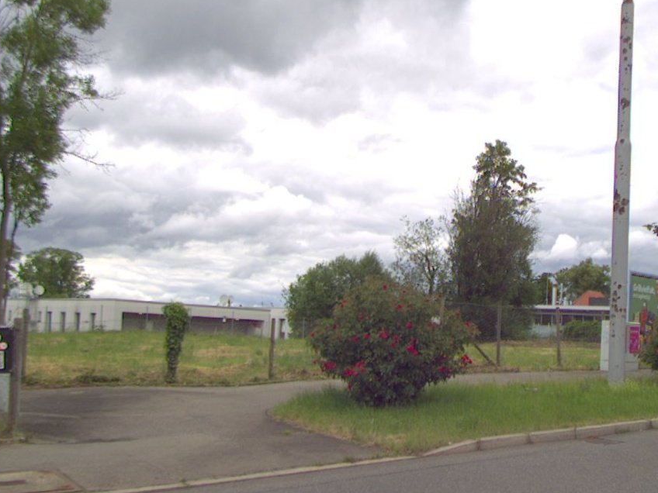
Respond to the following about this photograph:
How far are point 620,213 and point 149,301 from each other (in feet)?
145

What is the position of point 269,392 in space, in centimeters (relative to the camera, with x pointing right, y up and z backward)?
(-113, -271, -1479)

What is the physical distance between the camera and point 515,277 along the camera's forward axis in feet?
170

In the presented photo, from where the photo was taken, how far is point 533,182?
2385 inches

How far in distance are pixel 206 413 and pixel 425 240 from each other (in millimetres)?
43195

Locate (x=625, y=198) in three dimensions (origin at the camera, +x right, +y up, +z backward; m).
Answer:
(6.38, 0.99, -16.23)

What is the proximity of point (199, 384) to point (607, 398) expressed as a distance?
7843mm

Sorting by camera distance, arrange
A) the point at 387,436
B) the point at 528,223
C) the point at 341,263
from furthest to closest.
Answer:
the point at 528,223 → the point at 341,263 → the point at 387,436

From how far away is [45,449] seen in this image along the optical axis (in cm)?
852

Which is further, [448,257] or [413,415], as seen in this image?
[448,257]

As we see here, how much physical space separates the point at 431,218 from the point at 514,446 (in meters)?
44.5

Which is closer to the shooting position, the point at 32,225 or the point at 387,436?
the point at 387,436

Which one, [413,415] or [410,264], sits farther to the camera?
[410,264]

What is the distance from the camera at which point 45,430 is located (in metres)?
9.62

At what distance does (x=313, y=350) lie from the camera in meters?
12.0

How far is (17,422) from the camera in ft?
33.1

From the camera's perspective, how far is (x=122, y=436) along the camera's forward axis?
31.8 ft

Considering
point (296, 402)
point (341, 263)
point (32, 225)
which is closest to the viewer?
point (296, 402)

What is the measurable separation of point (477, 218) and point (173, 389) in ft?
134

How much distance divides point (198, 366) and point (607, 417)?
9575 mm

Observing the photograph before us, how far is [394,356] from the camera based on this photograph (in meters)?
11.4

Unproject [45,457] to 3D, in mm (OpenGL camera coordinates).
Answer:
(-2921, -2117, -8068)

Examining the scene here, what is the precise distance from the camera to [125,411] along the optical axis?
11352 mm
